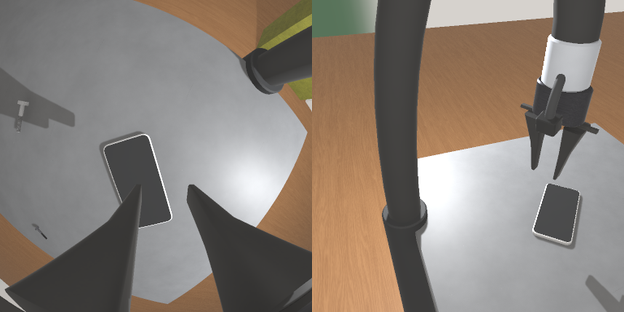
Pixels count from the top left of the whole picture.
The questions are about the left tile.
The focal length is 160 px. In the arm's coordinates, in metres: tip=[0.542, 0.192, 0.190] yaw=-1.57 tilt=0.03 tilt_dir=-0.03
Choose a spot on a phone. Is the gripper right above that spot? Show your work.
Phone: at (142, 169)
Where the gripper would land: (158, 162)
Error right in the picture ≈ -0.024 m
Error up in the picture ≈ -0.010 m
Picture right, in the arm's axes = (cos(yaw), sin(yaw)) = (cos(-1.57), sin(-1.57)) = (0.001, -1.000)
Picture up, in the arm's axes = (-sin(yaw), cos(yaw)) = (1.000, 0.001)
Move = error right × picture right + error up × picture up = -0.024 × (0.001, -1.000) + (-0.010) × (1.000, 0.001) = (-0.010, 0.024) m
New position = tip + move = (0.542, 0.192) + (-0.010, 0.024) = (0.532, 0.216) m
Length of the move = √((-0.010)² + 0.024²) = 0.026 m
Lined up (within 0.02 m)? 0.026 ≥ 0.02, so no
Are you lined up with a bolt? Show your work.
Bolt: at (21, 114)
Where the gripper would land: (158, 162)
Error right in the picture ≈ -0.254 m
Error up in the picture ≈ 0.087 m
Picture right, in the arm's axes = (cos(yaw), sin(yaw)) = (cos(-1.57), sin(-1.57)) = (0.001, -1.000)
Picture up, in the arm's axes = (-sin(yaw), cos(yaw)) = (1.000, 0.001)
Move = error right × picture right + error up × picture up = -0.254 × (0.001, -1.000) + 0.087 × (1.000, 0.001) = (0.087, 0.254) m
New position = tip + move = (0.542, 0.192) + (0.087, 0.254) = (0.629, 0.446) m
Length of the move = √(0.087² + 0.254²) = 0.268 m
Lined up (within 0.02 m)? 0.268 ≥ 0.02, so no
